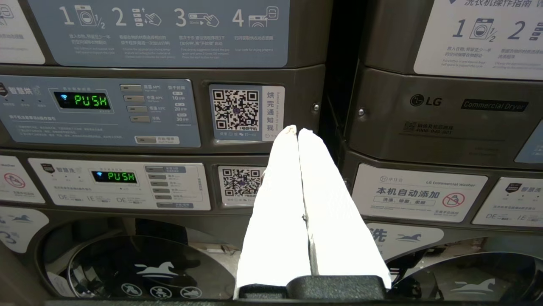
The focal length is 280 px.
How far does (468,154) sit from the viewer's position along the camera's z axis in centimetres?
39.8

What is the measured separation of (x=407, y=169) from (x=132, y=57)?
41.3 centimetres

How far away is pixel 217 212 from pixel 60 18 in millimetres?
351

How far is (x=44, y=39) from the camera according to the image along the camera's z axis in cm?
32.8

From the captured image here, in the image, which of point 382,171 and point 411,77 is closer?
point 411,77

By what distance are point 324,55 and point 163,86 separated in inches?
8.42

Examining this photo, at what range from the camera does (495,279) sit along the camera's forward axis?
0.606m

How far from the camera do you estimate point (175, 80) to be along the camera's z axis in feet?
1.155

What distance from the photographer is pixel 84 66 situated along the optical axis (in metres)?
0.345

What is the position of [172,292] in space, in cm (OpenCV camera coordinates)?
(-25.4, 34.9, 70.6)

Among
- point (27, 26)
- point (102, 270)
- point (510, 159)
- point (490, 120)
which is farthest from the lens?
point (102, 270)

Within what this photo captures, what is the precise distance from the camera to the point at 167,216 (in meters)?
0.509

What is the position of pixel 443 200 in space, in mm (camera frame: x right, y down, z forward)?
(284, 74, 455)

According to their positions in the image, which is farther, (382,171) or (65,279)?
(65,279)

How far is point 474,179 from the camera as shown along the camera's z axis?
0.425 metres

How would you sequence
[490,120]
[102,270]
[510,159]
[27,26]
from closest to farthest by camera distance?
[27,26] → [490,120] → [510,159] → [102,270]

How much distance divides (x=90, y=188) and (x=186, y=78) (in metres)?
0.281

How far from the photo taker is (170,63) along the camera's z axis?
340 mm

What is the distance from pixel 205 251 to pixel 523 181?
577 millimetres

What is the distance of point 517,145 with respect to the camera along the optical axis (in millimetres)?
383

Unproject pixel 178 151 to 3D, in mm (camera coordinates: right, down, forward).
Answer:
(-140, -8, 419)

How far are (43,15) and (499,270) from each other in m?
0.889
